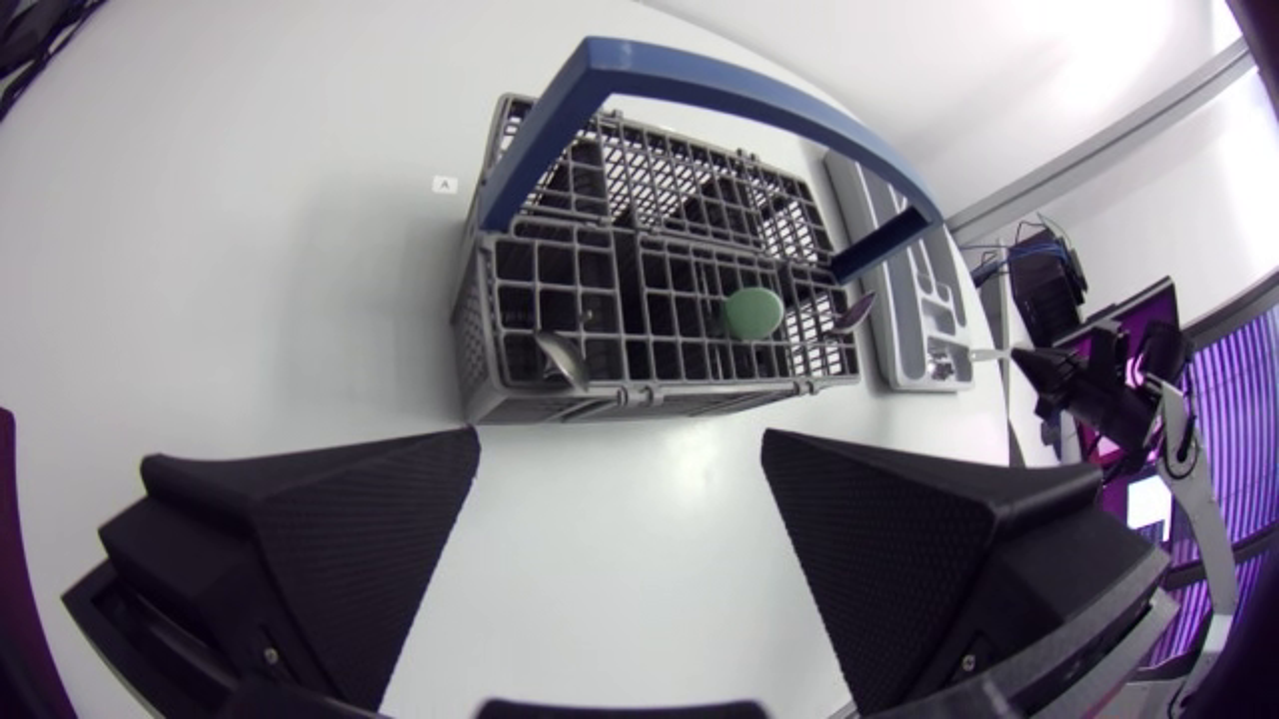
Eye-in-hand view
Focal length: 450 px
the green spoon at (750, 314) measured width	26 mm
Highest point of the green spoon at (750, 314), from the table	148 mm
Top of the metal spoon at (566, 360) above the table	142 mm
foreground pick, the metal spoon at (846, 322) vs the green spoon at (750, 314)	The green spoon
